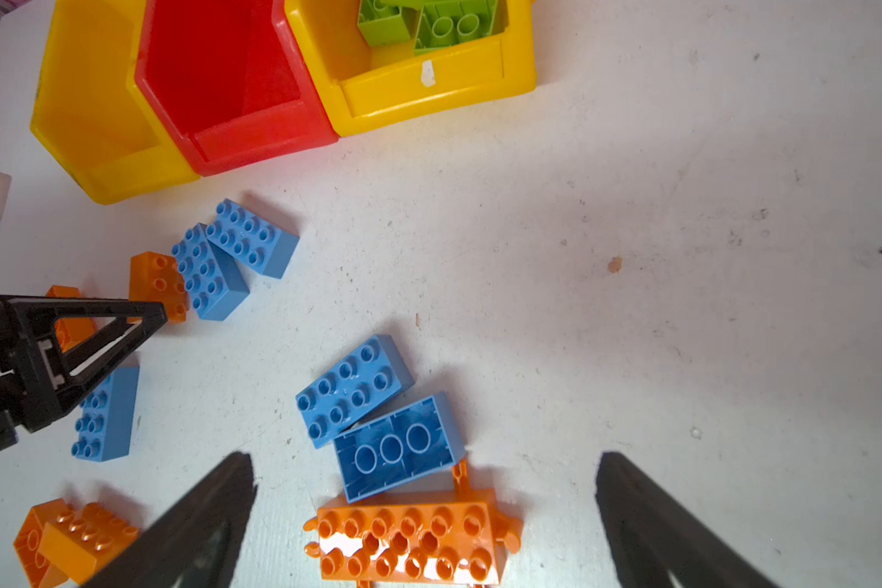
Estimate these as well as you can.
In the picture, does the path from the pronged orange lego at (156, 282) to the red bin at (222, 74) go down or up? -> up
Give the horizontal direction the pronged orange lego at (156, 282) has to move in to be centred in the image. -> right
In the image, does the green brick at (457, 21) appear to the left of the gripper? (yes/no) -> no
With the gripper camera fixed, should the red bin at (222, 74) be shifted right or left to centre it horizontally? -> right
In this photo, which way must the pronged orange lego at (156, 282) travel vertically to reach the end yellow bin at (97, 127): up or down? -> up
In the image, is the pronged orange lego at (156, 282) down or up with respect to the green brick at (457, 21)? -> down
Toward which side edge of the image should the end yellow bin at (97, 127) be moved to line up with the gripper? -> right
